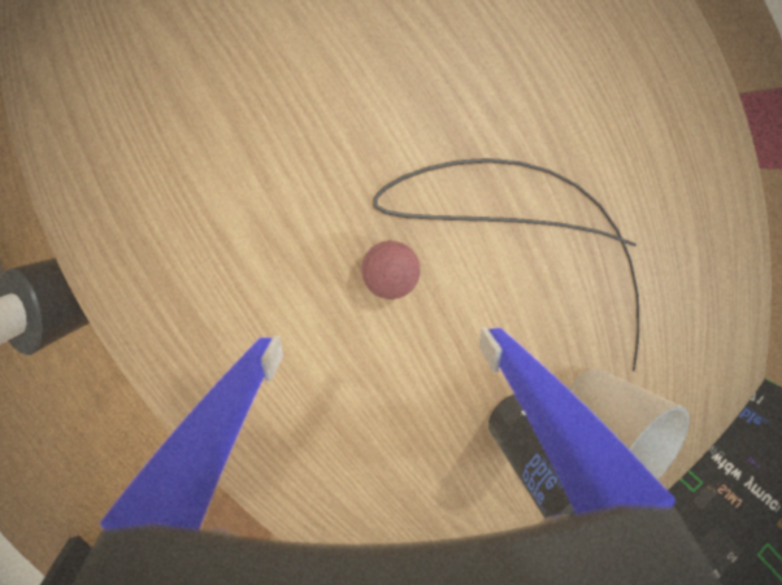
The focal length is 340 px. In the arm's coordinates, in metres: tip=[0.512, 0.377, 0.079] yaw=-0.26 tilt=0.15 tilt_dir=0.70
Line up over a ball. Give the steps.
Ball: pixel (390, 270)
Spot straight below the gripper: (363, 279)
Error right in the image ≈ 0.017 m
Error up in the image ≈ 0.008 m
Image right, in the arm's axes = (cos(yaw), sin(yaw)) = (cos(-0.26), sin(-0.26)) = (0.966, -0.257)
Image up, in the arm's axes = (-sin(yaw), cos(yaw)) = (0.257, 0.966)
Move = error right * image right + error up * image up = 0.017 * (0.966, -0.257) + 0.008 * (0.257, 0.966) = (0.018, 0.003) m
Target = tip + move = (0.512, 0.377) + (0.018, 0.003) = (0.530, 0.380) m
Length of the move = sqrt(0.018^2 + 0.003^2) = 0.018 m
Already lined up (within 0.02 m)? 0.018 < 0.02, so yes
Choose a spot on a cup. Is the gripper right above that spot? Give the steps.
Cup: pixel (635, 417)
Spot straight below the gripper: (363, 279)
Error right in the image ≈ 0.197 m
Error up in the image ≈ -0.099 m
Image right, in the arm's axes = (cos(yaw), sin(yaw)) = (cos(-0.26), sin(-0.26)) = (0.966, -0.257)
Image up, in the arm's axes = (-sin(yaw), cos(yaw)) = (0.257, 0.966)
Move = error right * image right + error up * image up = 0.197 * (0.966, -0.257) + (-0.099) * (0.257, 0.966) = (0.165, -0.146) m
Target = tip + move = (0.512, 0.377) + (0.165, -0.146) = (0.677, 0.231) m
Length of the move = sqrt(0.165^2 + (-0.146)^2) = 0.220 m
Lined up (within 0.02 m)? 0.220 >= 0.02, so no
